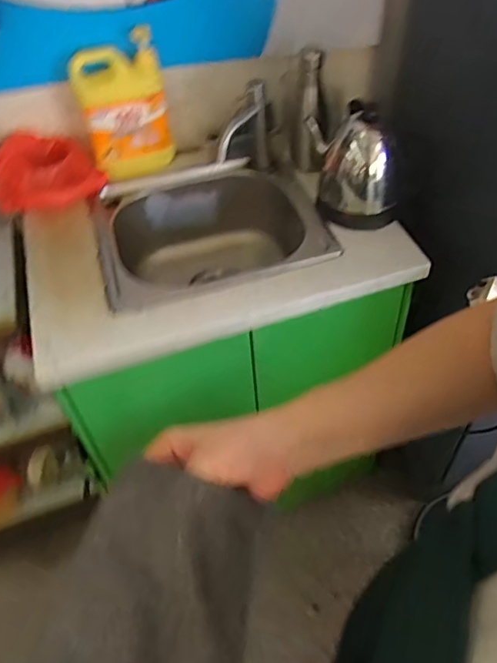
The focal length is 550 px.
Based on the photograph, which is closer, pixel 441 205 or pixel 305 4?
pixel 441 205

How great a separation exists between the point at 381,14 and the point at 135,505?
115.3 cm

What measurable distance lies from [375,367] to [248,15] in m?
0.824

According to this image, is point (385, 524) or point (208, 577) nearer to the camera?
point (208, 577)

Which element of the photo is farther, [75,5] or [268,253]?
[268,253]

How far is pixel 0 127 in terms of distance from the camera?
102.7 cm

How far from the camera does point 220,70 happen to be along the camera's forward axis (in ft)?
3.328

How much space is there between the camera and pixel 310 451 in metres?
0.396

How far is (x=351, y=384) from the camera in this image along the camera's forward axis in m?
0.406

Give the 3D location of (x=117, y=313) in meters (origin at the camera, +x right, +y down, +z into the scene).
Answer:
(-0.195, -0.029, 0.824)

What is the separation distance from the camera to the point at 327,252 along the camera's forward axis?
0.878 meters

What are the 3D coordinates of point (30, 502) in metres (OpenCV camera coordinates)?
(-0.524, 0.407, 1.385)

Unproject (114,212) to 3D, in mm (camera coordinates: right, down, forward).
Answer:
(-258, -230, 1047)

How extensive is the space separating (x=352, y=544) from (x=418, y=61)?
118.3cm

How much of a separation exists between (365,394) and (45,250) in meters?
0.686

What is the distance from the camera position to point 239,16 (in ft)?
3.162

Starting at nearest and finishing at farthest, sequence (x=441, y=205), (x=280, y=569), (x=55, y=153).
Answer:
(x=441, y=205)
(x=55, y=153)
(x=280, y=569)

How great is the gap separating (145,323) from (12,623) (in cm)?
99.3

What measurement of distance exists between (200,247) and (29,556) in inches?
36.84

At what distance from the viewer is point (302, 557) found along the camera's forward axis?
4.608 feet

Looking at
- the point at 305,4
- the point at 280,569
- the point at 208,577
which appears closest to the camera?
the point at 208,577

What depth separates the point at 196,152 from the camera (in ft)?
3.372

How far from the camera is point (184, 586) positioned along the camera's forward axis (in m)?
0.352
